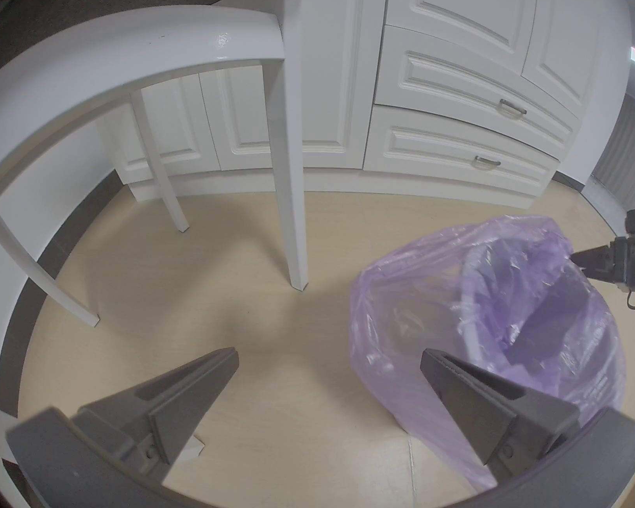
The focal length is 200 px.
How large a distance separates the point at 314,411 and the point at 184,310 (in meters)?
0.297

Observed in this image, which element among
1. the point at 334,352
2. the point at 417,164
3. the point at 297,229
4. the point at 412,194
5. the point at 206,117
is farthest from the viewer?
the point at 412,194

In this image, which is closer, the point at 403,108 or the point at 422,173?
the point at 403,108

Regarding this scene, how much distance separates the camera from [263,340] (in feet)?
1.049

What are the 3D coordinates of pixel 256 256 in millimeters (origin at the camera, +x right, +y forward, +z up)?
(-134, 438, -6)

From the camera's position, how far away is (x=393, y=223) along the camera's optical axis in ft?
1.686

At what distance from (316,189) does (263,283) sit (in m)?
0.342

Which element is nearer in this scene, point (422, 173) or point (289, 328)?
point (289, 328)

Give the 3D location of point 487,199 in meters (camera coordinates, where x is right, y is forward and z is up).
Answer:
(0.631, 0.591, 0.202)

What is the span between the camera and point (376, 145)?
0.478m

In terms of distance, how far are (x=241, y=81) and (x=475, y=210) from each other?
0.787 m

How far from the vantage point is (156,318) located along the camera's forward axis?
0.333m

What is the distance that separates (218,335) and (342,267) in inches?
10.71

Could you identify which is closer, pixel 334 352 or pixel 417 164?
pixel 334 352

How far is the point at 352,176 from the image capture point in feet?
1.834

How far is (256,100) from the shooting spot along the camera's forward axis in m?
0.389

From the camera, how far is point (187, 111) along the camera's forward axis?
1.269ft

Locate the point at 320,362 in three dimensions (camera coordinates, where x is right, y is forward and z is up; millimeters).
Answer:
(4, 298, -171)

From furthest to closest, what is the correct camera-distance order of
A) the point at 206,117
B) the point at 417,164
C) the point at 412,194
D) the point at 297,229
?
the point at 412,194
the point at 417,164
the point at 206,117
the point at 297,229

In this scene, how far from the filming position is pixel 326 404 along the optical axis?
0.842 ft

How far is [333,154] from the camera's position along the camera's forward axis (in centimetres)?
50.0

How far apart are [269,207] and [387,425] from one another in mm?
552

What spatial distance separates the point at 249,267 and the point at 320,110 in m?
0.394
